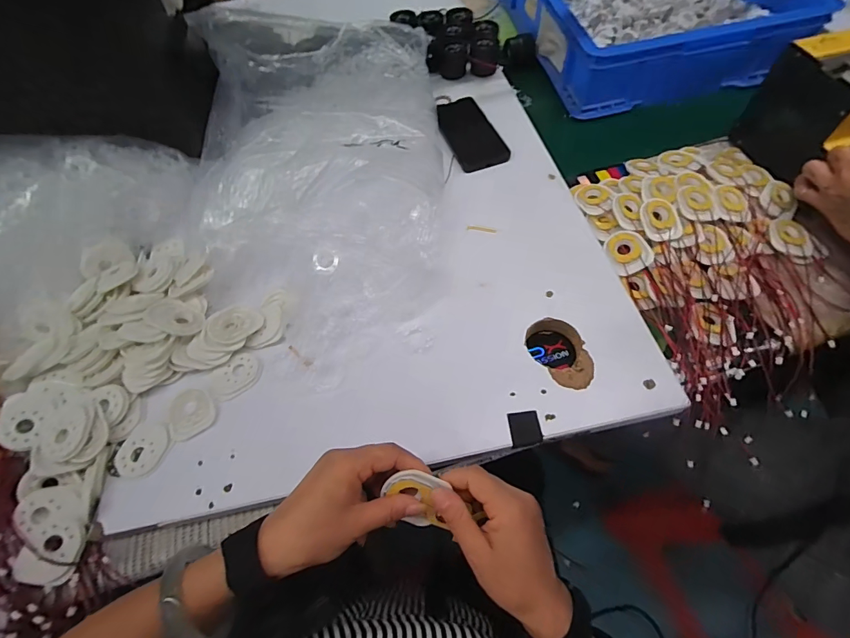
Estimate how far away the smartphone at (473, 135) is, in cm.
64.7
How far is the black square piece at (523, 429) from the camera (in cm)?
41.8
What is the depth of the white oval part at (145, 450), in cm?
43.2
